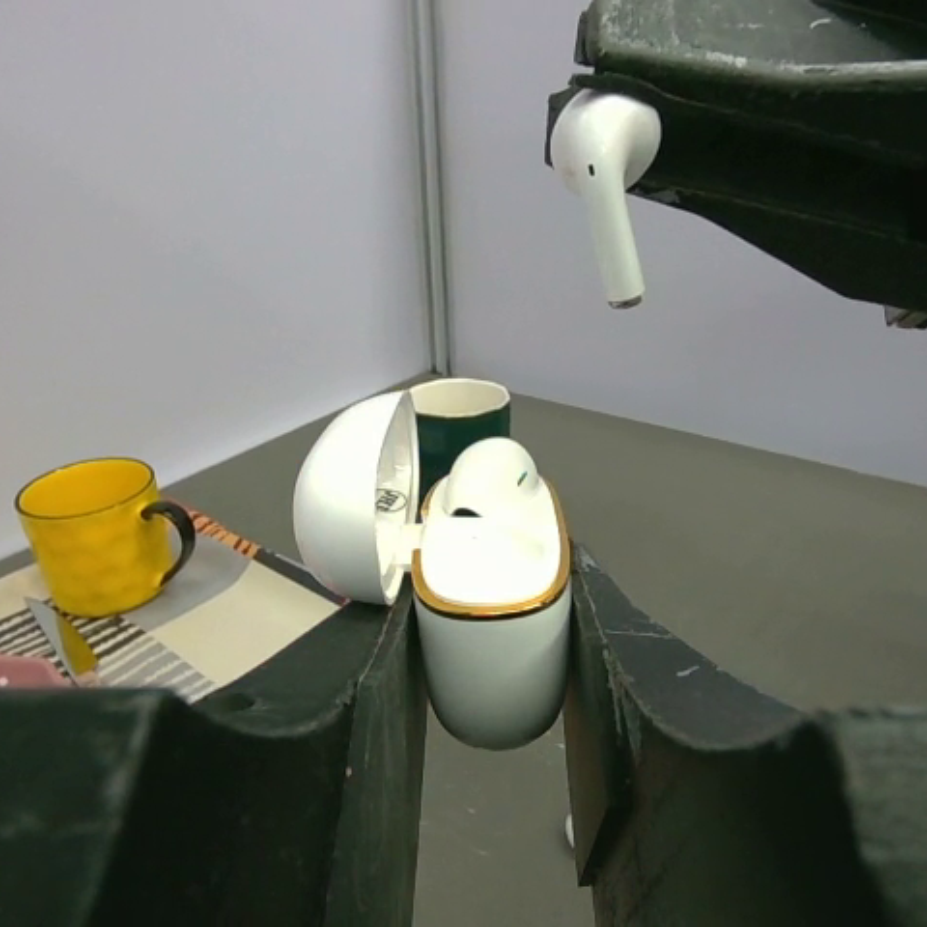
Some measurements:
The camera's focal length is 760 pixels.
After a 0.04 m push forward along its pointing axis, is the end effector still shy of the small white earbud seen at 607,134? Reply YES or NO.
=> NO.
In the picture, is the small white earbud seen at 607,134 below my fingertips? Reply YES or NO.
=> NO.
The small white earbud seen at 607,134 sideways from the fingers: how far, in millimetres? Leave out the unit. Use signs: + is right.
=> 15
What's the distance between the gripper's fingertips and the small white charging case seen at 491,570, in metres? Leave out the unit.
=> 0.046
